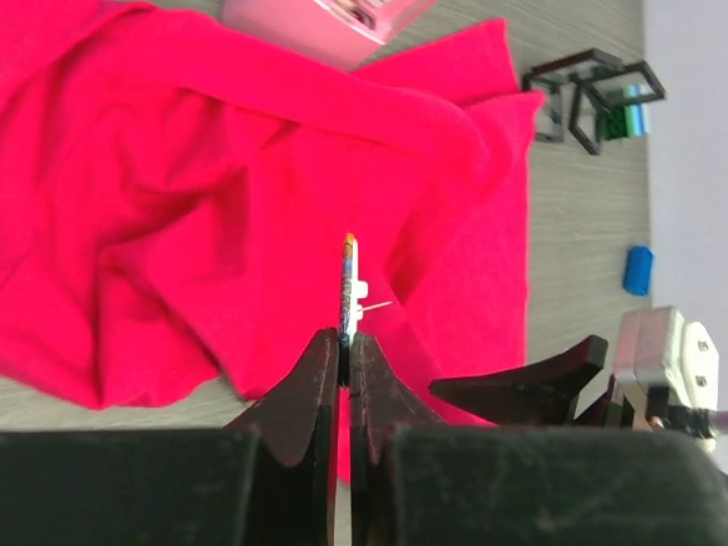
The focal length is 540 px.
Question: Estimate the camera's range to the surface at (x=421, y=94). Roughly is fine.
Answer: ~40 cm

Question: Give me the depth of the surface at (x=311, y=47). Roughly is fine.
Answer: ~35 cm

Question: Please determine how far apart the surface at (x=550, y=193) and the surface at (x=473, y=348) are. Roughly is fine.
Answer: ~22 cm

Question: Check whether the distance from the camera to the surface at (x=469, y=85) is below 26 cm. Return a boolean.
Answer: false

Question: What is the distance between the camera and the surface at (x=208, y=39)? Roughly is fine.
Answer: ~30 cm

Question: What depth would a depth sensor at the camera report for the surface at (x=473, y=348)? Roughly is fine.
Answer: ~51 cm

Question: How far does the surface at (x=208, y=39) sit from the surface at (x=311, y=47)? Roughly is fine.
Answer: ~8 cm

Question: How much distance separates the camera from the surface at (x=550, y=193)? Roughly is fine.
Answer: ~62 cm

